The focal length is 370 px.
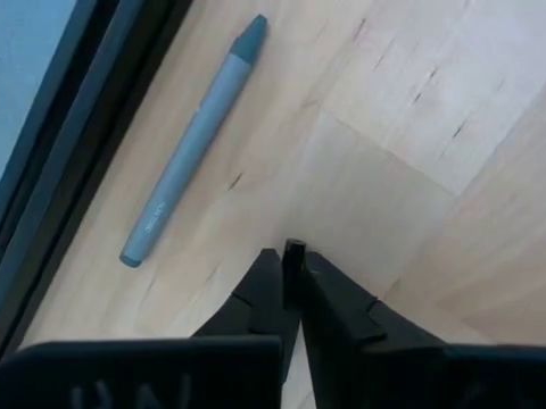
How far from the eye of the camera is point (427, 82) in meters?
0.097

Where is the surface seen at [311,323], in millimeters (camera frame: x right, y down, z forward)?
(9, 28, 85)

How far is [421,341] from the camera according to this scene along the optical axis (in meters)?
0.058

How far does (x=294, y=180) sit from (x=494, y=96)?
0.055 metres

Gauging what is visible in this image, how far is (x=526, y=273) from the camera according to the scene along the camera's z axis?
9.7 centimetres

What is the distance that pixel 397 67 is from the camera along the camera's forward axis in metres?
0.098

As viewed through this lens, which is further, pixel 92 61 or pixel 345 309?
pixel 92 61

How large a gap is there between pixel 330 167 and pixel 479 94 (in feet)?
0.136

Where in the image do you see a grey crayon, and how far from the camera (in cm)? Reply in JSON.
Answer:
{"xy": [195, 138], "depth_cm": 10.9}

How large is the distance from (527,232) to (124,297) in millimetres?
122

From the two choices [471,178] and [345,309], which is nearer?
[345,309]

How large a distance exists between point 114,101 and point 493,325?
126mm

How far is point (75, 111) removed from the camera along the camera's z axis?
0.105 metres

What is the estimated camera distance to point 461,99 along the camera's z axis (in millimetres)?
96

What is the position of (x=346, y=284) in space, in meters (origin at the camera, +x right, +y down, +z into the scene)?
(0.016, 0.018, 0.082)

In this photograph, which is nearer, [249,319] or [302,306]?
[249,319]

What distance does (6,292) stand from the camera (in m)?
0.118

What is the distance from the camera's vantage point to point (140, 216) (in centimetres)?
11.5
